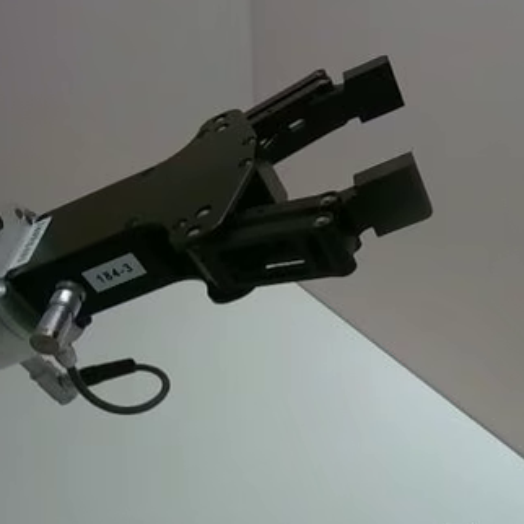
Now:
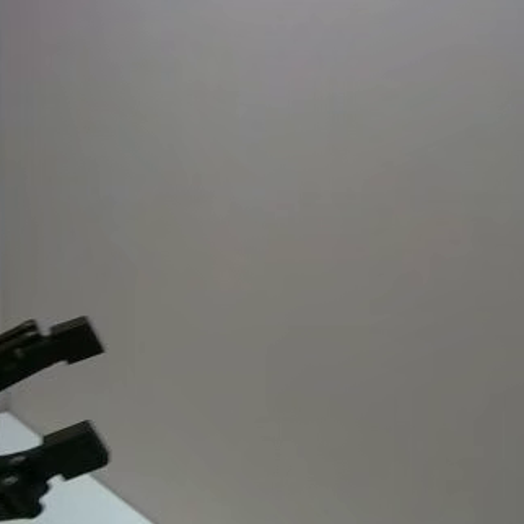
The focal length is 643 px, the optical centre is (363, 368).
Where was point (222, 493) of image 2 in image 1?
[486, 338]
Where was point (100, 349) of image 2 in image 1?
[399, 101]
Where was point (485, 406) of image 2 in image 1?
out of view
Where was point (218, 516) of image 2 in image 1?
[480, 363]
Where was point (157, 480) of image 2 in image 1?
[412, 326]
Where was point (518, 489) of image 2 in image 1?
out of view
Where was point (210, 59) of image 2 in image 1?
out of view
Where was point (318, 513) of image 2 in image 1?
out of view
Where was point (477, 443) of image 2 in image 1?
out of view
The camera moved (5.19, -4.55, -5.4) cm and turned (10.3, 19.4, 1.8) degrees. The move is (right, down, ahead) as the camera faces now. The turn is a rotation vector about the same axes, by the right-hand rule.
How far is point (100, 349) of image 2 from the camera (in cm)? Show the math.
In image 1: (399, 101)
Lens distortion: small
Without the rotation = (399, 101) rotated by (-10.3, -19.4, -1.8) degrees = (173, 224)
Disparity in y = 224 − 349 = -125 px
Pixels from centre = 224 − 368 = -144 px
Depth = (focal length × move down − pixels from centre × move ahead) / disparity = (643 × (-4.55) − (-144) × (-5.4)) / (-125) = (-2925.65 − 777.6) / (-125) = -3703.25 / (-125) = 29.6 cm
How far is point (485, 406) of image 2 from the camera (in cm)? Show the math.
In image 1: out of view, so can't triangulate
Estimated depth ≈ 41.3 cm
